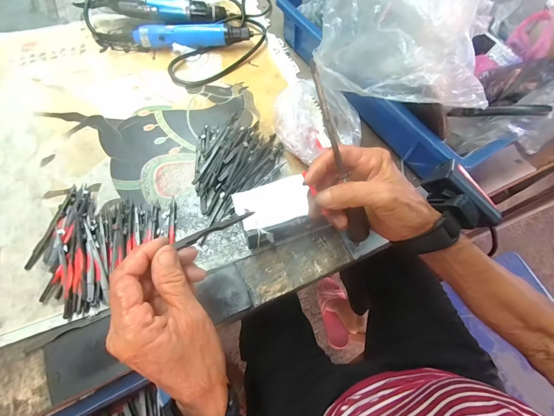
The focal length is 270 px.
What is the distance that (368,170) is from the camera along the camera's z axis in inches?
9.56

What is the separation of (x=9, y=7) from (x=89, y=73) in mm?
264

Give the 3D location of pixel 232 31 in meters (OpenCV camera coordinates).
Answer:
(-0.080, -0.314, 0.487)

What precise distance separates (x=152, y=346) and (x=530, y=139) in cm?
44.1

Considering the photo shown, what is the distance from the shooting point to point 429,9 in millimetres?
288

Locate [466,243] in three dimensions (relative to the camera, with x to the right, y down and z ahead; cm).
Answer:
(17.4, 3.2, 25.1)

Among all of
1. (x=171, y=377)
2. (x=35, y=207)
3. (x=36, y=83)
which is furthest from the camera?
(x=36, y=83)

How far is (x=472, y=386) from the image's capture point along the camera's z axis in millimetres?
281

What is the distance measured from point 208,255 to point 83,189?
0.197 meters

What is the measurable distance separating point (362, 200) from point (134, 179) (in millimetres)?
325

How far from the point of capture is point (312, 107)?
42.7 cm

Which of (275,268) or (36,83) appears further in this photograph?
(36,83)

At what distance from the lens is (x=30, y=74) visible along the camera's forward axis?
0.462m

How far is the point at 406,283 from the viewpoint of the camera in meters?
0.462

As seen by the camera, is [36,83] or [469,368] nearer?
[469,368]

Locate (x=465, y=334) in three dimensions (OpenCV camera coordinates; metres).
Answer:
(0.286, 0.192, 0.414)

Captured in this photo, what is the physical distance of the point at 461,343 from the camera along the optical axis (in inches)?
16.08

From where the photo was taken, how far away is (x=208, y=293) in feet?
1.038

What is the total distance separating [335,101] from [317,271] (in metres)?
0.248

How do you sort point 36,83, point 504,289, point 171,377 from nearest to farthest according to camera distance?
point 171,377 → point 504,289 → point 36,83

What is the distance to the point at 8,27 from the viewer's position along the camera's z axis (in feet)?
1.676

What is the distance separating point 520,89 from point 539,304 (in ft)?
1.109

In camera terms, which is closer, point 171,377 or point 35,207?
point 171,377
